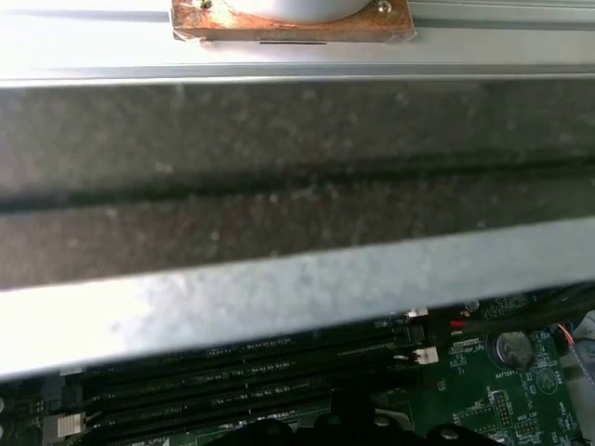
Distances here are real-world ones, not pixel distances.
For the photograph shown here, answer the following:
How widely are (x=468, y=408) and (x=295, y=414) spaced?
85 millimetres

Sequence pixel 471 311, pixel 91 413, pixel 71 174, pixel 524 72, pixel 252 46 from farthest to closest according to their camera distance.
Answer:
pixel 524 72, pixel 252 46, pixel 471 311, pixel 91 413, pixel 71 174

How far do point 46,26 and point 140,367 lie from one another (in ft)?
0.653

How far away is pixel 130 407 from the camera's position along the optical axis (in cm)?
14.8

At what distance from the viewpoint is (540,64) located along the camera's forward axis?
270 mm

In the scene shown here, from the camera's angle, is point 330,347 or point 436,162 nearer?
point 436,162

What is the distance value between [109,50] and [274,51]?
0.319 ft

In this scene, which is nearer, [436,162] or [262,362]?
[436,162]

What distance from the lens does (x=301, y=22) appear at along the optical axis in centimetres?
23.2

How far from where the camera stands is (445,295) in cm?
2.8

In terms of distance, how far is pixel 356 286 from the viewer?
0.027 meters

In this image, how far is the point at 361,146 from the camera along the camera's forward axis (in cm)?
2.8

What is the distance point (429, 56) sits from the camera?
9.97 inches

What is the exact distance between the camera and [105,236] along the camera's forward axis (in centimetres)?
2.3

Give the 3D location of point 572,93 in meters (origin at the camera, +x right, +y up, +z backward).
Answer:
(0.025, 0.012, -0.033)

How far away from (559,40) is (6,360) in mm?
372

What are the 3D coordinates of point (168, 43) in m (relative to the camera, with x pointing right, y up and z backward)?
(-0.078, 0.111, -0.219)

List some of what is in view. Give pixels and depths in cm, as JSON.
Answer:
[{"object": "case wall", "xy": [279, 187], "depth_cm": 2.6}]
